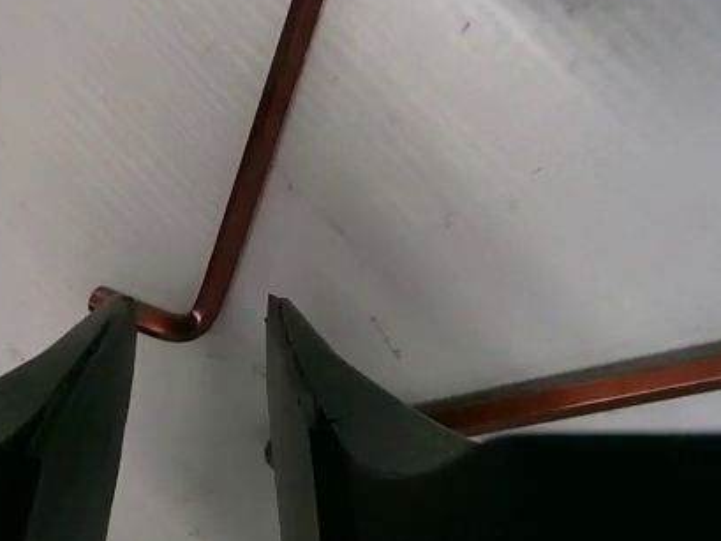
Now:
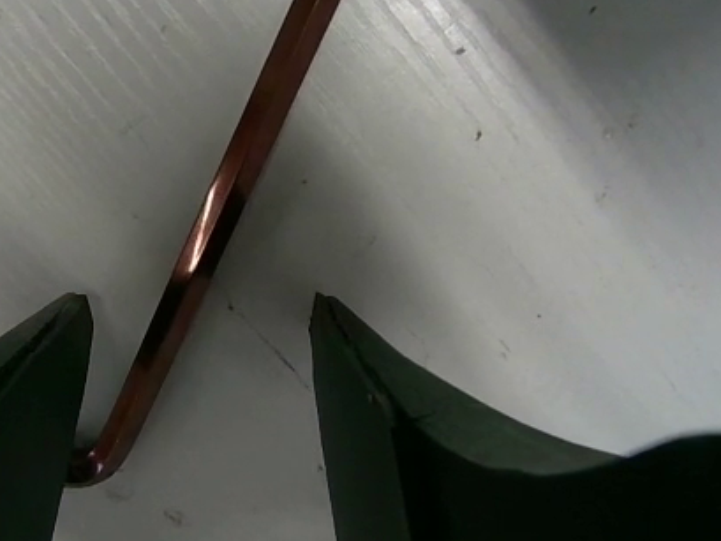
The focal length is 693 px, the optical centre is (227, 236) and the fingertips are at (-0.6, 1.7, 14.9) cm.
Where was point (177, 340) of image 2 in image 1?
[247, 219]
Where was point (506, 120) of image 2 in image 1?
[485, 10]
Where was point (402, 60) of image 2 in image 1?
out of view
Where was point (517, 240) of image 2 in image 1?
[508, 105]
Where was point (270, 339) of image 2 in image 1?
[324, 209]
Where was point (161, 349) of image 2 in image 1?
[238, 223]
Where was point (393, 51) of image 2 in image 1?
out of view
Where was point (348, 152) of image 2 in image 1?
[365, 53]
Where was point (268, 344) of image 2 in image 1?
[323, 215]
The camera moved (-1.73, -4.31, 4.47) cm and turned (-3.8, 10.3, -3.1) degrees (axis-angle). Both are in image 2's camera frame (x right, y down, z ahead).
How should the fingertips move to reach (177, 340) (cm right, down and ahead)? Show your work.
Match in image 1: (247, 219)
Lens distortion: small
Without the rotation = (247, 219) rotated by (3.8, -10.3, 3.1) degrees = (124, 170)
Disparity in y = 170 − 340 = -170 px
Pixels from centre = 170 − 236 = -66 px
Depth = (focal length × move down − pixels from centre × move ahead) / disparity = (693 × (-4.31) − (-66) × 4.47) / (-170) = (-2986.83 − (-295.02)) / (-170) = -2691.81 / (-170) = 15.8 cm
Right of the camera = (x − centre x) × depth / focal length = (177 − 227) × 15.8 / 693 = -1.1 cm
Down from the camera = (y − centre y) × depth / focal length = (340 − 236) × 15.8 / 693 = 2.4 cm
Offset = (right, down, depth) − fingertips = (-1.1, 2.4, 15.8) − (-0.6, 1.7, 14.9) = (-0.5, 0.7, 0.9) cm
If I closed now, would that point be between the fingertips? maybe
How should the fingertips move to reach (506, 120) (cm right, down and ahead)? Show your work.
Match in image 1: (485, 10)
Lens distortion: small
Without the rotation = (485, 10) rotated by (3.8, -10.3, 3.1) degrees = (367, -18)
Disparity in x = 367 − 506 = -139 px
Pixels from centre = 367 − 227 = 140 px
Depth = (focal length × move right − pixels from centre × move ahead) / disparity = (693 × (-1.73) − 140 × 4.47) / (-139) = (-1198.89 − 625.8) / (-139) = -1824.69 / (-139) = 13.1 cm
Right of the camera = (x − centre x) × depth / focal length = (506 − 227) × 13.1 / 693 = 5.3 cm
Down from the camera = (y − centre y) × depth / focal length = (120 − 236) × 13.1 / 693 = -2.2 cm
Offset = (right, down, depth) − fingertips = (5.3, -2.2, 13.1) − (-0.6, 1.7, 14.9) = (5.9, -3.9, -1.8) cm
If I closed now, would that point be between the fingertips? no
